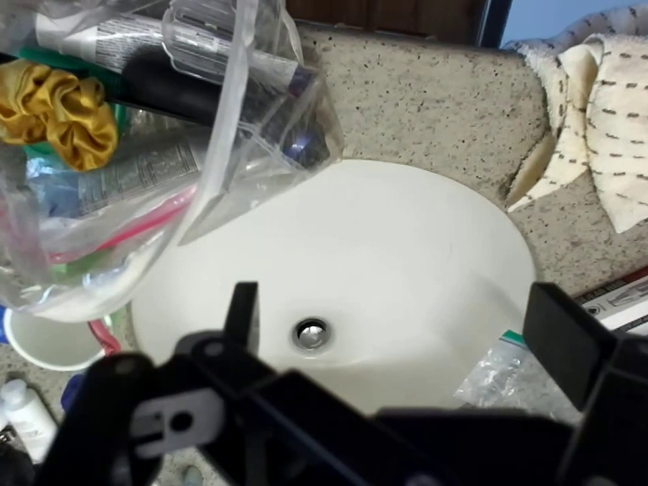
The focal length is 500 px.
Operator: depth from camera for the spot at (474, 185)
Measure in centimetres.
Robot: 45 cm
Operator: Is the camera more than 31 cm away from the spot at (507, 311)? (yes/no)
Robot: yes
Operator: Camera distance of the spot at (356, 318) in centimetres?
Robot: 55 cm
